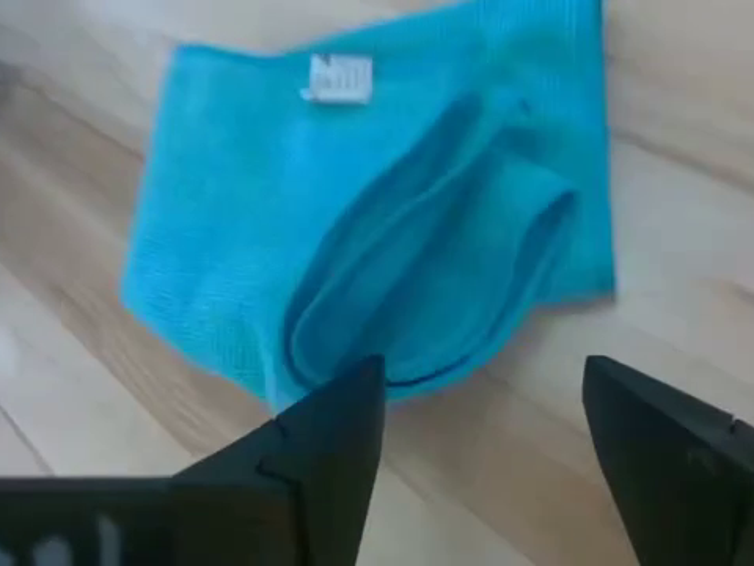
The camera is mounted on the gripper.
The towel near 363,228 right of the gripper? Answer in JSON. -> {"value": false}
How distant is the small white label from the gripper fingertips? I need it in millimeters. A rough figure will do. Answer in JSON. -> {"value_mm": 108}
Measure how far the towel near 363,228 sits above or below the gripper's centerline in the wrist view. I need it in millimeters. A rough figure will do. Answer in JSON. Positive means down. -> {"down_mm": -22}
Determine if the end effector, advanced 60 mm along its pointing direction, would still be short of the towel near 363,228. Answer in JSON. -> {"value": false}
